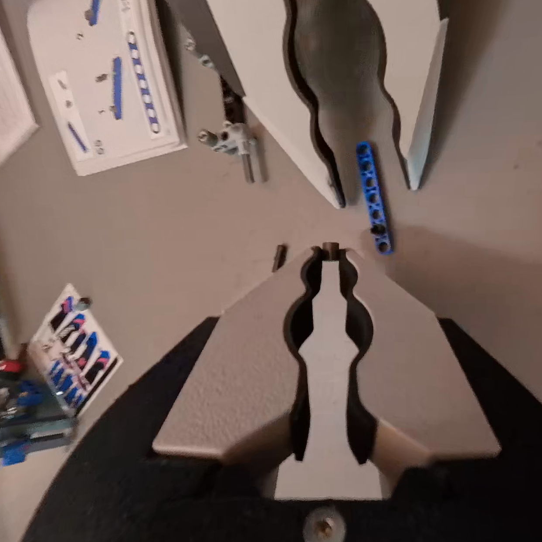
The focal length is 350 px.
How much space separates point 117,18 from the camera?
0.235 metres

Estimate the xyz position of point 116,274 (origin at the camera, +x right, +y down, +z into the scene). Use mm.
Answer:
(-106, 4, 276)

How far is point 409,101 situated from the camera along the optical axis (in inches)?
5.03

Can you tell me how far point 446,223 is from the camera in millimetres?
155

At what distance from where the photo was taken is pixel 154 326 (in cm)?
25.8

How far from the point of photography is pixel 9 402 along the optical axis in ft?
0.998

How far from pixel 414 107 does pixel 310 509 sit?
0.441ft

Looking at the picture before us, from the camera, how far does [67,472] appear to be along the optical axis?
0.066 metres

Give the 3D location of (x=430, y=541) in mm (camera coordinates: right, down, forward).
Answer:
(22, 38, 44)

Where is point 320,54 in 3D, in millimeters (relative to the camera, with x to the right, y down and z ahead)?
(28, -112, 187)

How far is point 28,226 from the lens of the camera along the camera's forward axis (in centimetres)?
32.8

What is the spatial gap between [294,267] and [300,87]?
0.071 metres

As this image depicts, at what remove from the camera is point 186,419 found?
72 millimetres

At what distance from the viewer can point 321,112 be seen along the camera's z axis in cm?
18.7
